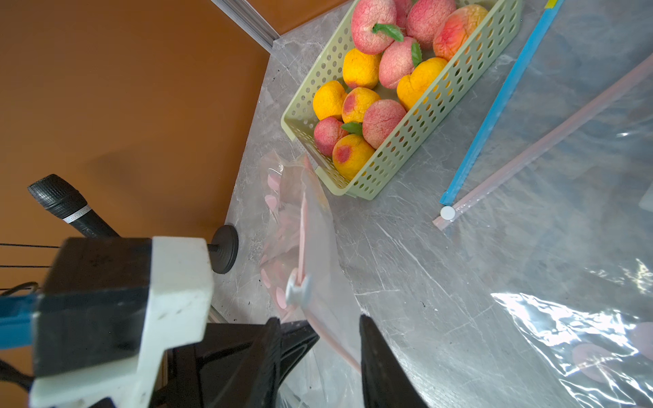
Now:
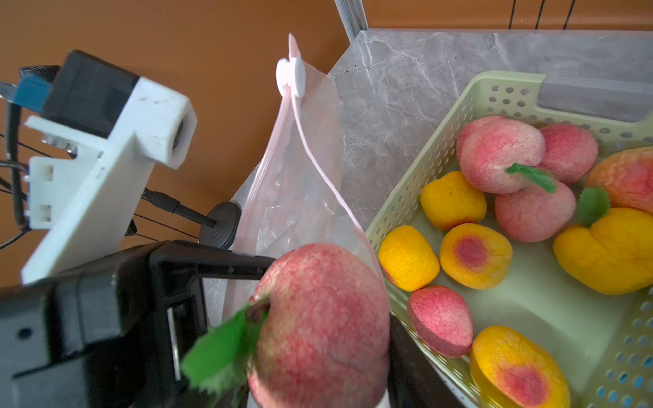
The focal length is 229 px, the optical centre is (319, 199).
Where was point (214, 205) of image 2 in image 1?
[213, 233]
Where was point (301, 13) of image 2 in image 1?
[220, 52]
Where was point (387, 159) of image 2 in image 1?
hidden
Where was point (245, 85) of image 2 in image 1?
[198, 128]
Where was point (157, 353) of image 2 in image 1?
moved
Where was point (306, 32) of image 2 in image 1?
[230, 65]
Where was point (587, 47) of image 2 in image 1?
out of view
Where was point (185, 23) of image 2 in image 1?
[133, 104]
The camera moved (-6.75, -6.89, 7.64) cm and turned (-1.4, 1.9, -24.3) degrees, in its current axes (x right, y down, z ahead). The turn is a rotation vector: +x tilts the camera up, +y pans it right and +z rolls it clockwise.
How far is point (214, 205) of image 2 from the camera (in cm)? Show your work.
Same point in image 1: (213, 233)
Lens distortion: small
Corrected for the turn = (213, 233) rotated by (1.4, -1.9, 24.3) degrees = (200, 179)
Parallax in y = 179 - 205 = -26 px
Pixels from centre = 179 - 199 = -20 px
Depth = (focal length * move down - pixels from centre * move ahead) / parallax = (229 * (-6.89) - (-20) * 7.64) / (-26) = (-1577.81 - (-152.8)) / (-26) = -1425.01 / (-26) = 54.8 cm
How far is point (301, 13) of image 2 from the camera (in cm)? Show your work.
Same point in image 1: (220, 52)
Lens distortion: small, but non-square pixels can throw off triangulation
Depth ≈ 51.3 cm
